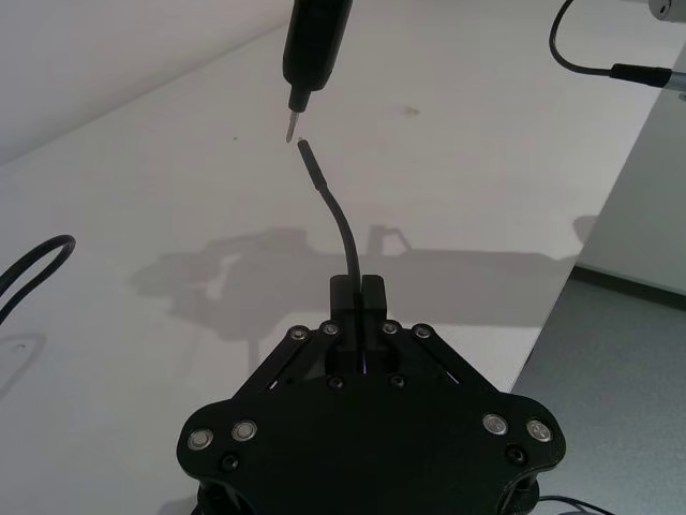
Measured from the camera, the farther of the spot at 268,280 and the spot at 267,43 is the spot at 267,43.
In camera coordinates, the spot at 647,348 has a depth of 98.3 cm.
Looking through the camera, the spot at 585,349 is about 98.9 cm away.
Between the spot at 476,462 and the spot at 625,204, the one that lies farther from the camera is the spot at 625,204.
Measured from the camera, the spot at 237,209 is 38.7 cm away.
